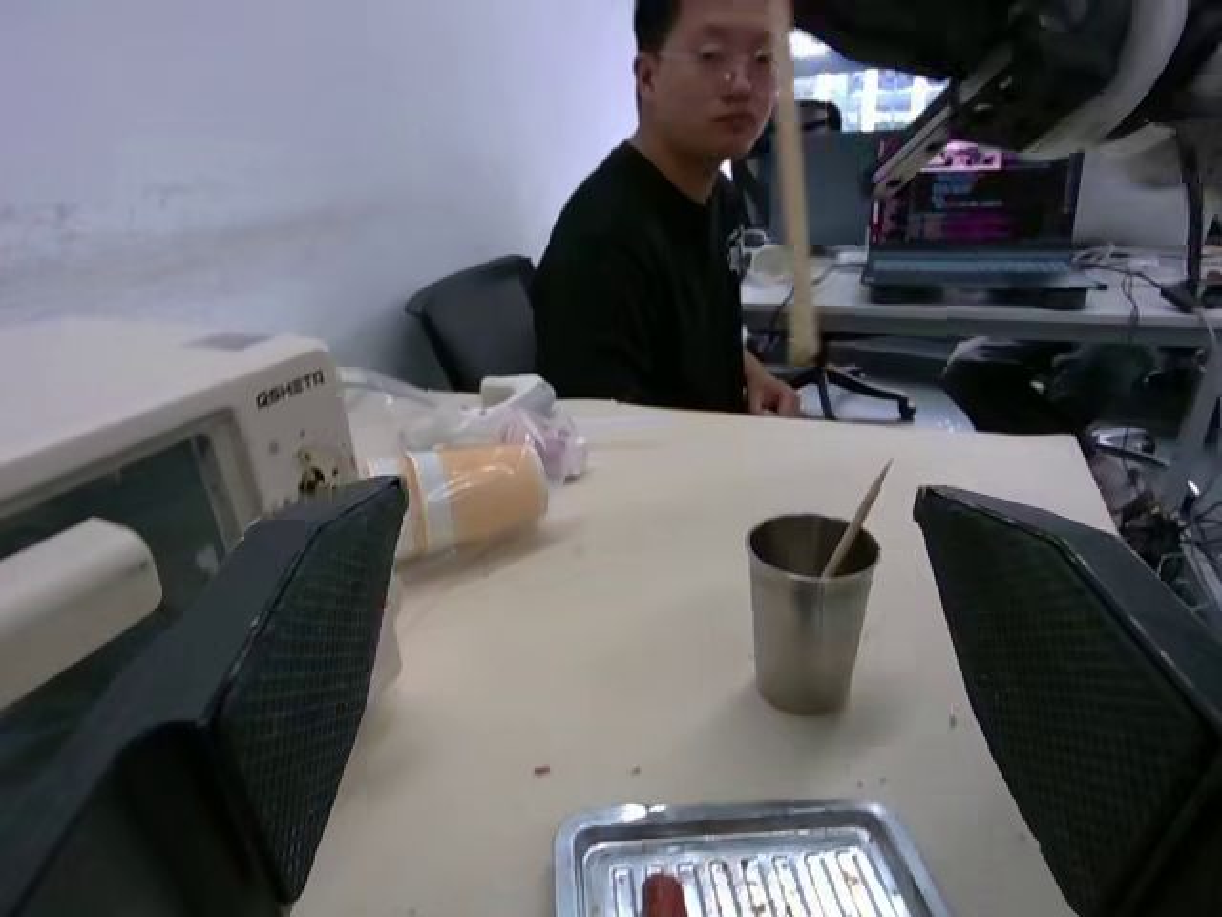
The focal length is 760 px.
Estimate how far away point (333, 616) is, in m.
0.077
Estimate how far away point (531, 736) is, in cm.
36.0
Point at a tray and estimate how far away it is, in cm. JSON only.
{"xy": [778, 858], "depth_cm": 28.3}
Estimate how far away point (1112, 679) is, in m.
0.066
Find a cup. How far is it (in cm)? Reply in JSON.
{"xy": [808, 616], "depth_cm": 34.4}
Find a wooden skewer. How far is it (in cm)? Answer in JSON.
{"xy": [829, 572], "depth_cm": 36.6}
